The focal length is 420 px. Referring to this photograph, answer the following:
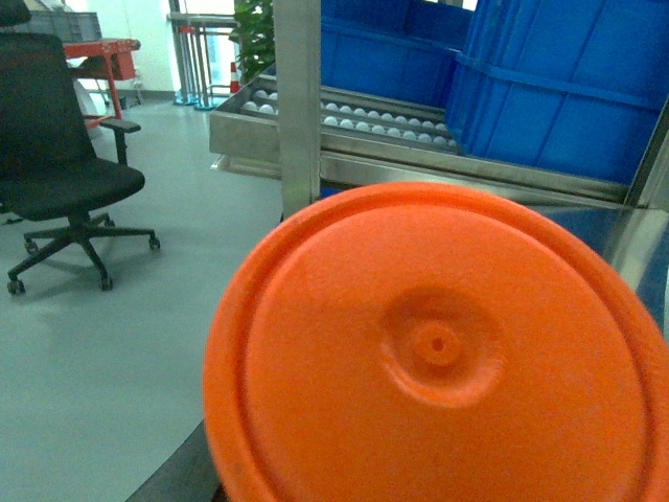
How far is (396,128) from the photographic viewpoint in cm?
101.9

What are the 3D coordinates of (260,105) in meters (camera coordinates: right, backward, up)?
(-0.199, -1.037, 0.383)

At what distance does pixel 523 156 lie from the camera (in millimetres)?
802

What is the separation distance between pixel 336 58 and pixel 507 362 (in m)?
1.203

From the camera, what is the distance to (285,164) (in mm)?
710

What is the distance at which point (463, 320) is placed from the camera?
3.09 inches

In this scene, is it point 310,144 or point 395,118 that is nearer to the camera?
point 310,144

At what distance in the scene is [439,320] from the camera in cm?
7.8

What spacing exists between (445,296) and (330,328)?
2.2 cm

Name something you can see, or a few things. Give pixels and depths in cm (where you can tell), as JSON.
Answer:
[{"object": "orange disc", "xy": [438, 356], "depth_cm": 7.6}, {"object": "office chair", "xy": [63, 178]}]

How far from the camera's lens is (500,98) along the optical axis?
2.455 feet

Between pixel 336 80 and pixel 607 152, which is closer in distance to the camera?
pixel 607 152

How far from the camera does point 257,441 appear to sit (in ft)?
0.238

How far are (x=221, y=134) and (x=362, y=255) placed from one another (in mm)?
718

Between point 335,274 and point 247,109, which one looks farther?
point 247,109

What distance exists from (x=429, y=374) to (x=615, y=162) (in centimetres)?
90.0

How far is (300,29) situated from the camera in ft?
1.954

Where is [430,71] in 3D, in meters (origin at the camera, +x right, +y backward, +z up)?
(0.247, -1.169, 0.527)
